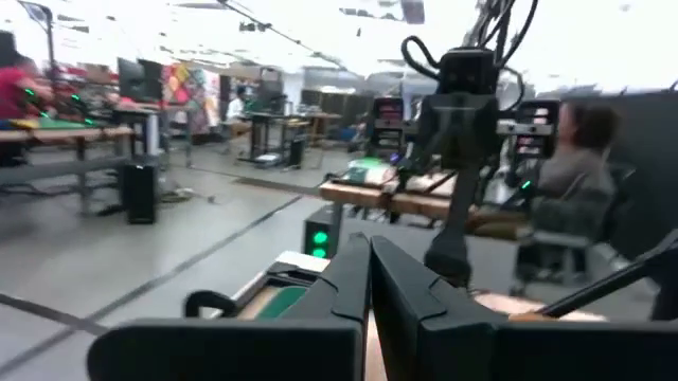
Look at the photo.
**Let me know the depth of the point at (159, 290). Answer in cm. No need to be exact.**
226 cm.

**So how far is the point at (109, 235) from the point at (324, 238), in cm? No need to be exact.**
204 cm.

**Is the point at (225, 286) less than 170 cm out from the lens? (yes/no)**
No.

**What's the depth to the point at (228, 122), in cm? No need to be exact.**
606 cm.

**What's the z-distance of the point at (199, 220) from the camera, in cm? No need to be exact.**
357 cm.

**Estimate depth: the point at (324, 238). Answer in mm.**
2345 mm.

